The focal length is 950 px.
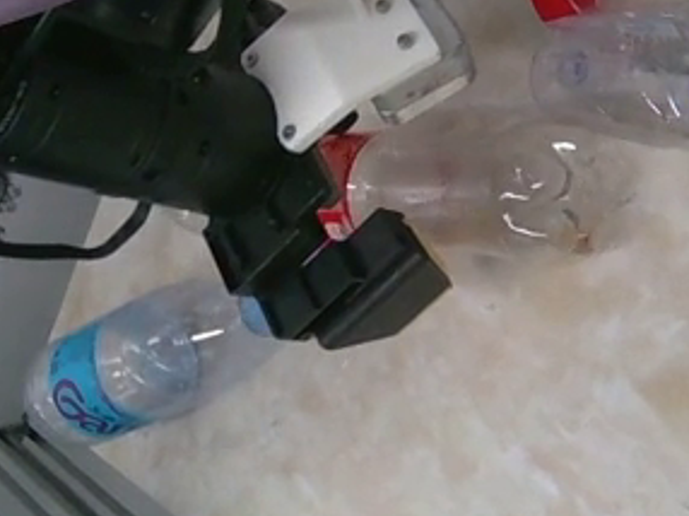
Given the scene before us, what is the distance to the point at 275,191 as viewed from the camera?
1.196 feet

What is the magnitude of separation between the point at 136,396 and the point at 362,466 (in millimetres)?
147

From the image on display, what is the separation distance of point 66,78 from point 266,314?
0.420 ft

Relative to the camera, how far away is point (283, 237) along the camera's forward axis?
363 millimetres

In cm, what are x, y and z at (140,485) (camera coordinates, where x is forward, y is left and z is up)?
(63.2, 12.5, -14.3)

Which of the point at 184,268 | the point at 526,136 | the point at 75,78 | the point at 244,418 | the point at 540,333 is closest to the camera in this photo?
the point at 75,78

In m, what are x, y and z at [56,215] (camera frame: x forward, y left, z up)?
(0.837, 0.234, 0.036)

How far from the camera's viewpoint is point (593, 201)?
411 millimetres

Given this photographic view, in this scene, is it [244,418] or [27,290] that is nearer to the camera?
[244,418]

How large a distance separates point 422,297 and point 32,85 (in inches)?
6.59

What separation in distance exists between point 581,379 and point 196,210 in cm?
17.1

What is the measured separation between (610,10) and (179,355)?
300 millimetres

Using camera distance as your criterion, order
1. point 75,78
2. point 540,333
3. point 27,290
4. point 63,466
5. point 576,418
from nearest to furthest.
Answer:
point 75,78
point 576,418
point 540,333
point 63,466
point 27,290

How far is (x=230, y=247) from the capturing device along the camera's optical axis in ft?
1.245

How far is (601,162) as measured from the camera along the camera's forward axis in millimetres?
414

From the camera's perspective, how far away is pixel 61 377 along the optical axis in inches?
23.01

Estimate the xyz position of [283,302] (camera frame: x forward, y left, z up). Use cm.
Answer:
(38.1, 2.3, -1.7)

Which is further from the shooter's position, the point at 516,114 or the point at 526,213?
the point at 516,114

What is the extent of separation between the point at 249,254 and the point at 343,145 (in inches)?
4.09

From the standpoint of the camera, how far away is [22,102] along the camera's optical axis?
0.292 meters

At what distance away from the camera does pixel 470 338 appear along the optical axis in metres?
0.448

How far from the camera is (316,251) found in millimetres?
374

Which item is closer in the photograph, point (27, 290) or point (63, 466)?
point (63, 466)
